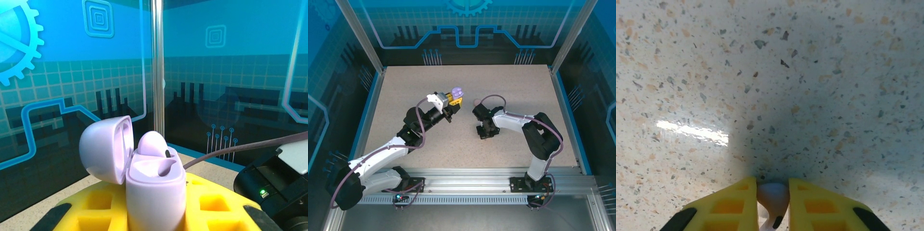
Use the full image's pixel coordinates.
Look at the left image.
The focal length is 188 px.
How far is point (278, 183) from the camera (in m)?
0.18
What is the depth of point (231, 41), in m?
0.65
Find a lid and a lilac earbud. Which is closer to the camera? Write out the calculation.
Lid: pixel (103, 149), depth ≈ 5.7 cm
Lilac earbud: pixel (150, 144), depth ≈ 7.9 cm
Depths: 5.7 < 7.9
Closer to the camera: lid
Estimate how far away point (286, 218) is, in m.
0.16
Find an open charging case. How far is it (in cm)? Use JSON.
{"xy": [157, 192], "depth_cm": 5.3}
